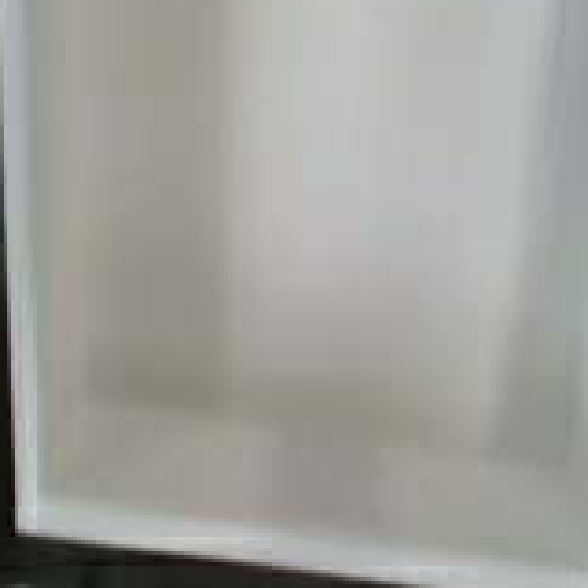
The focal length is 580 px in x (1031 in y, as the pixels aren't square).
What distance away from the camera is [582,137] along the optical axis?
221mm

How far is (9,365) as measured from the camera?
0.755ft

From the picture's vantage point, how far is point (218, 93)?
8.71 inches

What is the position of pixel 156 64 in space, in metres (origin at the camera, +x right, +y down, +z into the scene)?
(-0.051, -0.048, 0.220)

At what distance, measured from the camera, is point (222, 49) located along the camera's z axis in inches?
8.63

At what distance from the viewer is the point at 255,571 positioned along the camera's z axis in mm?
243

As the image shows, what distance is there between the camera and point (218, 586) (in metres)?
0.245

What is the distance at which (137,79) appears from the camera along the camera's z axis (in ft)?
0.723

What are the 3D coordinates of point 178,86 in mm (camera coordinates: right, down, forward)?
(-43, -44, 221)

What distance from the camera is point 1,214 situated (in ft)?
0.724

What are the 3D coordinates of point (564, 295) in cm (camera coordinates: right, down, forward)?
(10.7, 0.0, 22.9)

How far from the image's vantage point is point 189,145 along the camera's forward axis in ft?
0.733
